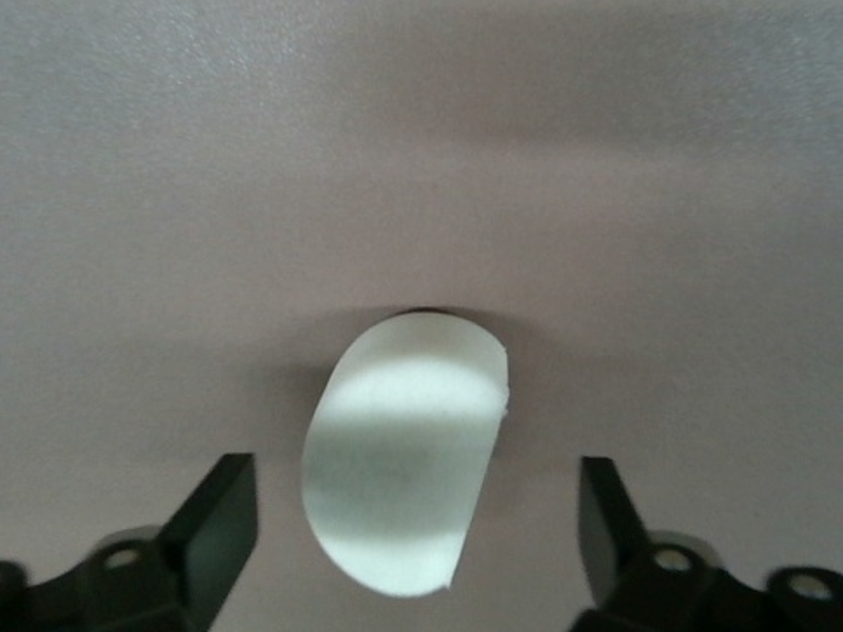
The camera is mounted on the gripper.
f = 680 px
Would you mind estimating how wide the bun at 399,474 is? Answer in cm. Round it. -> Roughly 4 cm.
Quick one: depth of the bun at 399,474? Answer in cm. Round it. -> That's 15 cm.
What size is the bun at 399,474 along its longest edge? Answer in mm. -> 65 mm or so.
